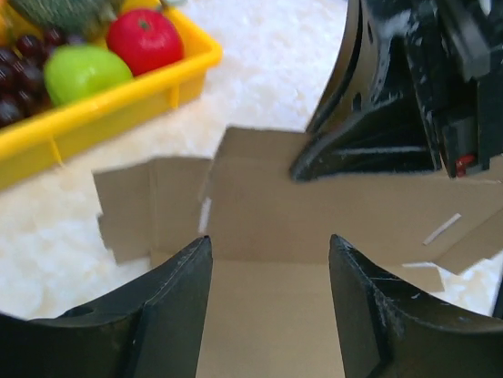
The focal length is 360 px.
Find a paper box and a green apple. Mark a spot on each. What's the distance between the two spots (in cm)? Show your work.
Paper box: pixel (271, 356), depth ≈ 27.2 cm
Green apple: pixel (78, 71), depth ≈ 29.3 cm
Difference across the image ≈ 27.8 cm
Depth difference = 29.3 − 27.2 = 2.1 cm
Total distance = √(difference across the image² + depth difference²) = √(27.8² + 2.1²) = 27.9 cm
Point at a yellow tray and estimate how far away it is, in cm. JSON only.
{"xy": [8, 156], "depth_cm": 26.1}
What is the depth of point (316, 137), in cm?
18.1
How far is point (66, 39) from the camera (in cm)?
34.8
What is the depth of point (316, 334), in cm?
29.1
